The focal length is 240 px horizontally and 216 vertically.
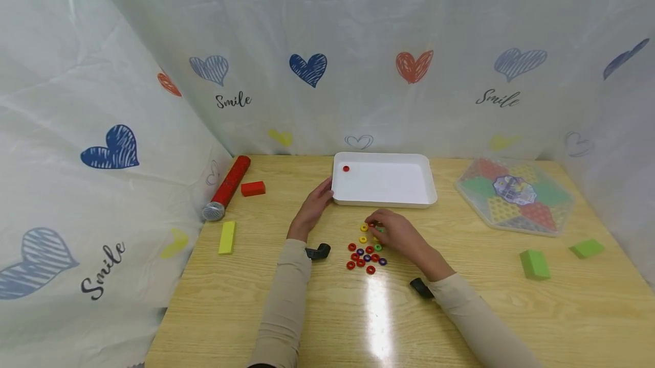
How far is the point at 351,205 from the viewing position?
627 millimetres

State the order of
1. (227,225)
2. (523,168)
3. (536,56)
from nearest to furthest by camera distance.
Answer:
1. (536,56)
2. (227,225)
3. (523,168)

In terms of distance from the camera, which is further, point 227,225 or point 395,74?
point 227,225

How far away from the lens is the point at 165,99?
1.478 ft

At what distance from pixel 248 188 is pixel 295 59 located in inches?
14.85

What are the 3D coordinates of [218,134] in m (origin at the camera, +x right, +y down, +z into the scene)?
(-0.322, -0.158, 0.684)

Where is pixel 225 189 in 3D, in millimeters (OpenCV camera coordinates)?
(-283, 17, 642)

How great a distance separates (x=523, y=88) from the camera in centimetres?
50.8

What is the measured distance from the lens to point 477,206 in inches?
24.22

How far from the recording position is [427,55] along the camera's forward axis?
17.81 inches

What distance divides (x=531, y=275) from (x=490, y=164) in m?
0.341

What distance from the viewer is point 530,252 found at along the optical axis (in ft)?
1.699

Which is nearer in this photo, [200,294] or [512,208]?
[200,294]

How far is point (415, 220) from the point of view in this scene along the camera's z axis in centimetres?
60.0

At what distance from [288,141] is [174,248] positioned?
0.415 m

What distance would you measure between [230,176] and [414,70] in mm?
538

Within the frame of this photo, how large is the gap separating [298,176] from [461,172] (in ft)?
1.558

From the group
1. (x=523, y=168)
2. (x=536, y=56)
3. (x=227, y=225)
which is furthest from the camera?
(x=523, y=168)

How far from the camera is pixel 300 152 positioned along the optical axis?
75.8 cm

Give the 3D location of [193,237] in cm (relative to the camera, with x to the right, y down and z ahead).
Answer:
(-32.9, 14.5, 57.5)

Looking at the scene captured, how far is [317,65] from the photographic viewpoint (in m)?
0.474

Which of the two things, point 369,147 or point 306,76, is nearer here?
point 306,76

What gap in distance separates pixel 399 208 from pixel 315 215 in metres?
0.228
